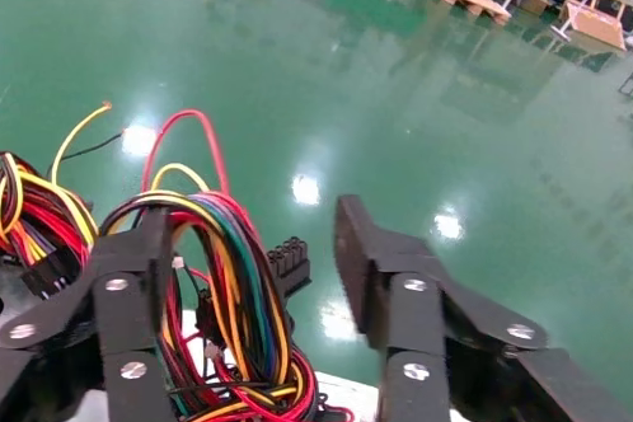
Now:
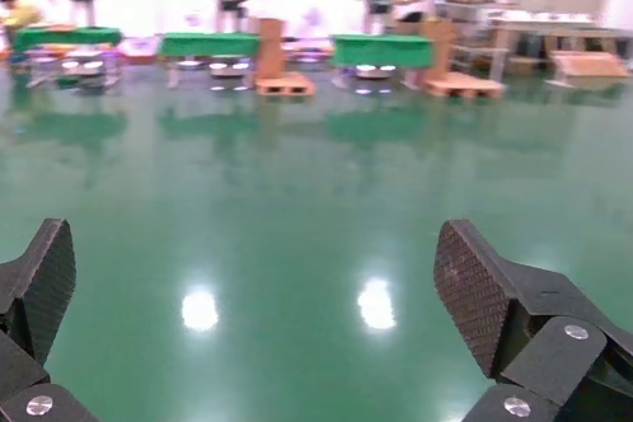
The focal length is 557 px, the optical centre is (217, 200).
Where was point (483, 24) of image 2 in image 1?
out of view
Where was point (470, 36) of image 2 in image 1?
out of view
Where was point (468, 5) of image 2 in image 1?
out of view
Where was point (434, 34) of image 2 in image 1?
out of view
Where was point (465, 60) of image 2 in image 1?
out of view
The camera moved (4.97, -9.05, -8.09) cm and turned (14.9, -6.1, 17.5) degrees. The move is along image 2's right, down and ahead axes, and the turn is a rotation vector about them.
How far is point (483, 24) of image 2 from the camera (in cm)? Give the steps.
Same point in image 1: out of view, so can't triangulate
Estimated depth ≈ 514.7 cm
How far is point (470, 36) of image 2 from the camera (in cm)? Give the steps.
Same point in image 1: out of view, so can't triangulate
Estimated depth ≈ 518.3 cm
